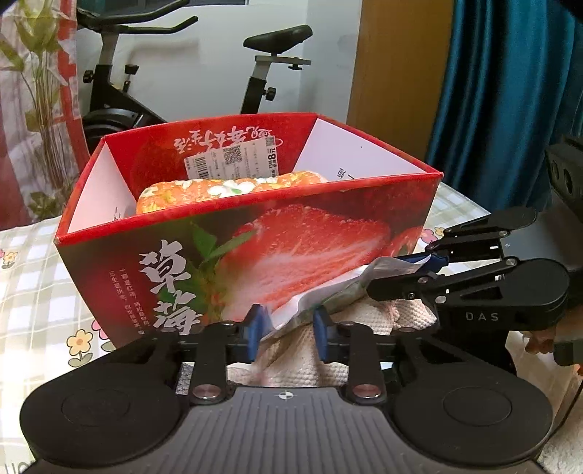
<question>Distance to the surface at (289, 37) exceeds distance to the surface at (415, 289) by how much? Reply in plain English.</question>
<answer>About 21.1 inches further away.</answer>
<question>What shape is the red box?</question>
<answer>Rectangular, with an open top</answer>
<question>Check if the surface at (192, 81) is closer to camera than the surface at (262, 380). Answer yes or no.</question>
<answer>no</answer>
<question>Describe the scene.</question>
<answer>A red open-topped box with a strawberry picture and Japanese writing stands on a table with a floral cloth, in front of a black gripper. A crumpled cream cloth lies by the box, and another black robotic device is at the right. An exercise bike and a blue curtain are in the background.</answer>
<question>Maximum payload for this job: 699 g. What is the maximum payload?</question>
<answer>699 g</answer>
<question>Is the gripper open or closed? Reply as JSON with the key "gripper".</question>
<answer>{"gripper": "open"}</answer>
